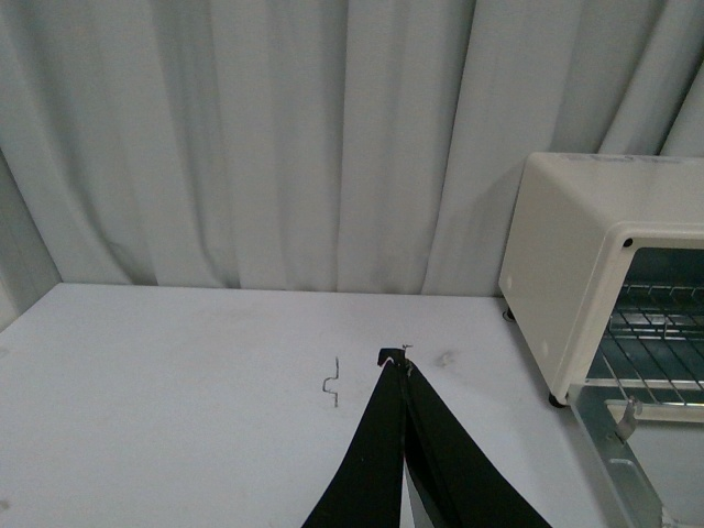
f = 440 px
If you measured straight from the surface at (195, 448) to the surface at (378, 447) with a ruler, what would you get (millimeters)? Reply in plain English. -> The 3D distance between the surface at (195, 448) and the surface at (378, 447) comes to 378 mm.
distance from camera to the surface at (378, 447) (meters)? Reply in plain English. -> In camera coordinates, the surface at (378, 447) has a depth of 0.071 m.
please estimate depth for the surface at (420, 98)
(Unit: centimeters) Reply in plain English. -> The camera is separated from the surface at (420, 98) by 45.5 cm.
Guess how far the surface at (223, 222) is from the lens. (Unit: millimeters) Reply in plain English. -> The distance between the lens and the surface at (223, 222) is 554 mm.
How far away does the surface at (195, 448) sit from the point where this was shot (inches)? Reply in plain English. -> The surface at (195, 448) lies at roughly 15.5 in from the camera.
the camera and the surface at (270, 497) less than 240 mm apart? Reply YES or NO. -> NO.
